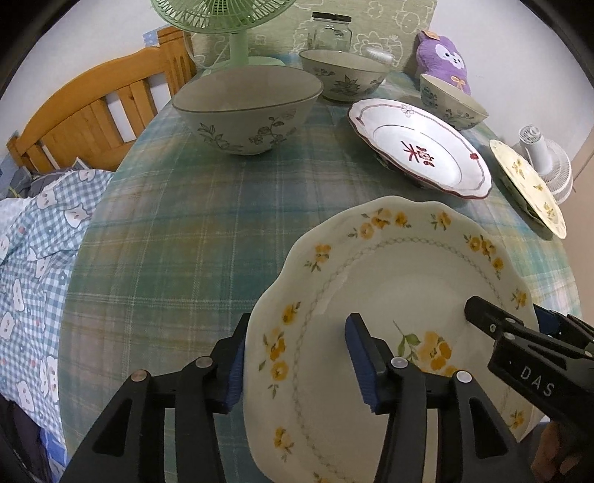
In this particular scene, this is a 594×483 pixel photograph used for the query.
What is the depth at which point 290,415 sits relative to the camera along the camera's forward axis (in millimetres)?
91

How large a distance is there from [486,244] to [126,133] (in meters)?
0.84

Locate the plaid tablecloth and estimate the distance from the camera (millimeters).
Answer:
(178, 230), 156 millimeters

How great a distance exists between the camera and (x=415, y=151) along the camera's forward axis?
0.21m

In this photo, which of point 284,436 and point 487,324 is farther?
point 487,324

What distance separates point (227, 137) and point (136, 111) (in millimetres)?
573

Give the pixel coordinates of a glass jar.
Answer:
(331,32)

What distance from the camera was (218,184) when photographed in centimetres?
17.8

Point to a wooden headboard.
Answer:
(92,111)

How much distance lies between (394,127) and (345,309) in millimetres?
241

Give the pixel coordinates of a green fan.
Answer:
(222, 15)

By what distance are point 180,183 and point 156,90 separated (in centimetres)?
50.5

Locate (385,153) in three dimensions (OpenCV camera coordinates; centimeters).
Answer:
(7.0, -8.6, 16.2)

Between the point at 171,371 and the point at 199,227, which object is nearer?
the point at 171,371

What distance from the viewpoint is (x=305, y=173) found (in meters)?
0.19

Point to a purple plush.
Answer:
(442, 56)

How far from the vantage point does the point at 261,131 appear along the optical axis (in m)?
0.14

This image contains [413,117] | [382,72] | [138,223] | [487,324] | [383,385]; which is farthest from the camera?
[413,117]

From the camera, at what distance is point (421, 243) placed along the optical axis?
0.459 ft

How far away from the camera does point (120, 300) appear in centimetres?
12.7

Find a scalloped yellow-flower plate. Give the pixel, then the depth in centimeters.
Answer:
(390, 268), 13.6 centimeters

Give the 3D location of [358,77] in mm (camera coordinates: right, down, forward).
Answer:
(71, -215, 201)

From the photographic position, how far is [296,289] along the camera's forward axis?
0.360ft
